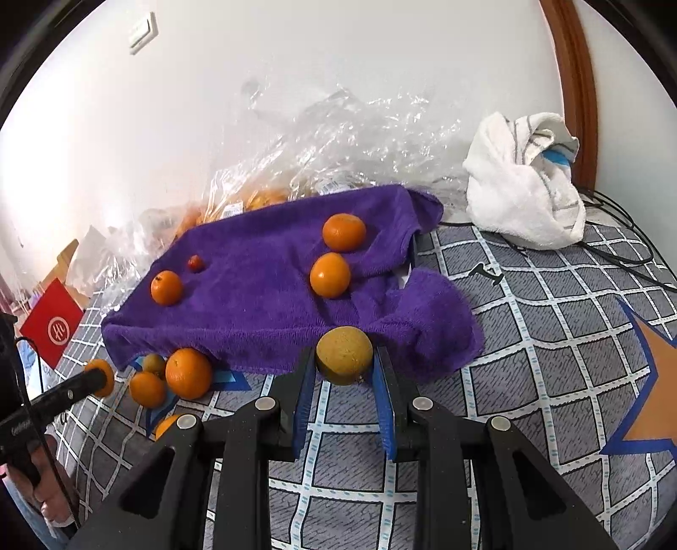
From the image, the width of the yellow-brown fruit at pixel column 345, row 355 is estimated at 1.0 inches.
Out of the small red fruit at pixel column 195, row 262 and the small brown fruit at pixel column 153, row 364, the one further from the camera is the small red fruit.
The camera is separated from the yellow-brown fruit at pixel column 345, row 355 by 4.4 inches.
